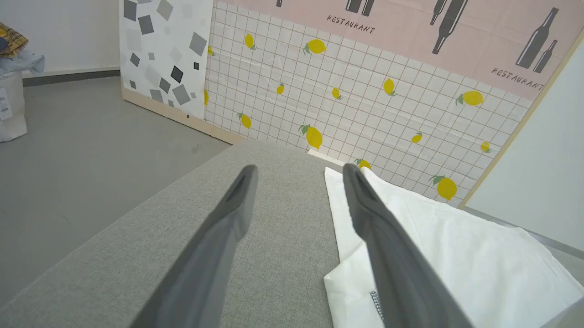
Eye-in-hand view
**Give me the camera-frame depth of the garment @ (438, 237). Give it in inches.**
About 13.3 inches from the camera.

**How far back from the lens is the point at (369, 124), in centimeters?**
The point at (369, 124) sits about 91.2 centimeters away.

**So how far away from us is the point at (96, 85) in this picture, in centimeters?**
Depth: 139.6 centimeters.

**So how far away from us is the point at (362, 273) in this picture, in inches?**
I'd estimate 9.4 inches.

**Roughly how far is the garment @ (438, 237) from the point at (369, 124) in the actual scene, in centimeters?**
I'd say 63.6 centimeters.

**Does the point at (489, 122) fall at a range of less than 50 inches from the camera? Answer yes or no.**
yes

